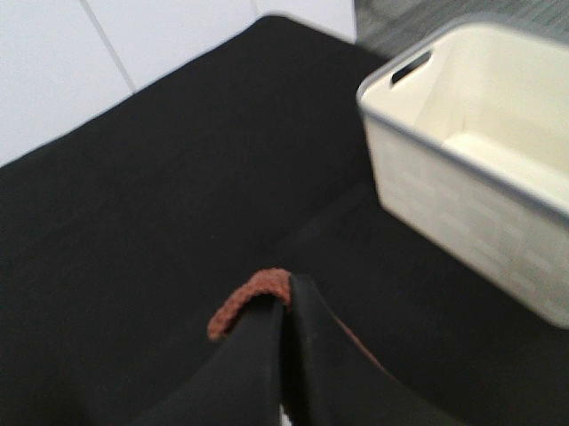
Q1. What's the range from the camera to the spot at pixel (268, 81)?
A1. approximately 98.0 cm

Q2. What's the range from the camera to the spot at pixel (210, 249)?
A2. approximately 69.7 cm

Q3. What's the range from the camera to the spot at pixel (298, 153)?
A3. approximately 80.5 cm

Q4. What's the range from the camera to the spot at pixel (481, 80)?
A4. approximately 68.0 cm

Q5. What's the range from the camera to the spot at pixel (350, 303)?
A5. approximately 58.9 cm

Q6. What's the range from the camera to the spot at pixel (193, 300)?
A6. approximately 64.4 cm

